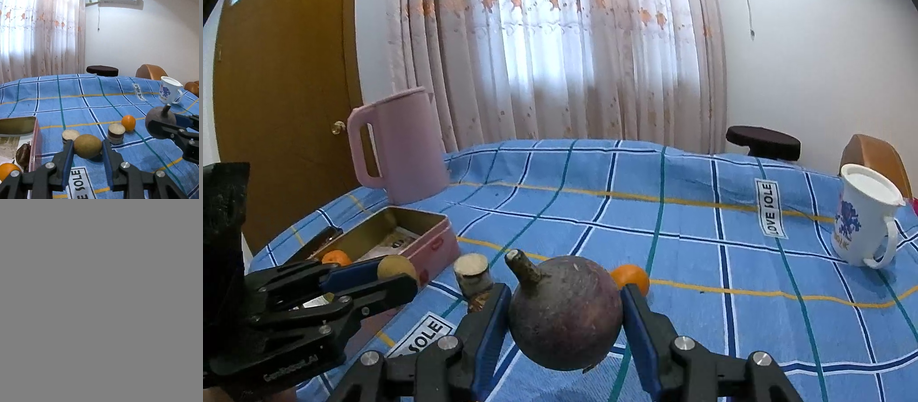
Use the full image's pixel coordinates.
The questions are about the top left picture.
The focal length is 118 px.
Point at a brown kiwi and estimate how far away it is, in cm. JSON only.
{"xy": [88, 146], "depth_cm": 10.9}
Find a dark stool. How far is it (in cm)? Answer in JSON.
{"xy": [102, 71], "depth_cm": 197.5}
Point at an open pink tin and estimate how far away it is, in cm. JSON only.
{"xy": [37, 135], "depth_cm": 18.5}
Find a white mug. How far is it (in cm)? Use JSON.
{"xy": [168, 92], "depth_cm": 38.8}
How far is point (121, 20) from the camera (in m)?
1.83
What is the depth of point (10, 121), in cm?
20.4
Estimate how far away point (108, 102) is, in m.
0.39
